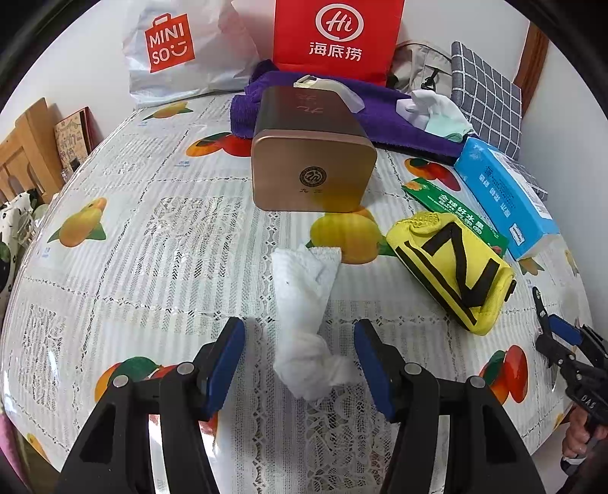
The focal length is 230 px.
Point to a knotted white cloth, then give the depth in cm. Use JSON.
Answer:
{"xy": [304, 311], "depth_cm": 12.5}

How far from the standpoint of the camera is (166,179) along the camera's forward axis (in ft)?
0.602

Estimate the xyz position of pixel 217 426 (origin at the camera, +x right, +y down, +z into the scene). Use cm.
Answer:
(-4.2, 8.2, 9.2)

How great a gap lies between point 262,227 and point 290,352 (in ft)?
0.291

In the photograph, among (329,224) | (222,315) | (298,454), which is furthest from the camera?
(329,224)

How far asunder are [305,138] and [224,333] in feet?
0.376

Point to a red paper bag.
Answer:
(338, 34)

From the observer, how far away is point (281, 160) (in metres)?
0.135

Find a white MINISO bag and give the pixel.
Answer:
[182, 49]

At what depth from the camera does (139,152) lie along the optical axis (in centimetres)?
20.9

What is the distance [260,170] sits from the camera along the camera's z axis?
139 mm

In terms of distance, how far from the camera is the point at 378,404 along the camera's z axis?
7.1 centimetres

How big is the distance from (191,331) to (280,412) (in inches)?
2.55

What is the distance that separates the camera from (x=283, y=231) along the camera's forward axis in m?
0.162

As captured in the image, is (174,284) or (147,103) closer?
(174,284)

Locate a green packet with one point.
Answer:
(456,209)

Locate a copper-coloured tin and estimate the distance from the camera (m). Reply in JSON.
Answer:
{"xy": [313, 167], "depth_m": 0.141}

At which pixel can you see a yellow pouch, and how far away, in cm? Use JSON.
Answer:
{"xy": [452, 269], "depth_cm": 13.7}

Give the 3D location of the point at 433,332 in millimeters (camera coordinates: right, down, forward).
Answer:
(88, 45, 131)

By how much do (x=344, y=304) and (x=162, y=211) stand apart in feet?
0.507

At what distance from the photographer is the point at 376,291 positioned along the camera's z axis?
143 millimetres

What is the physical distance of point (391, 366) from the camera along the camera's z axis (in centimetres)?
7.5

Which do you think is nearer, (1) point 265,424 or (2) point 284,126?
(1) point 265,424
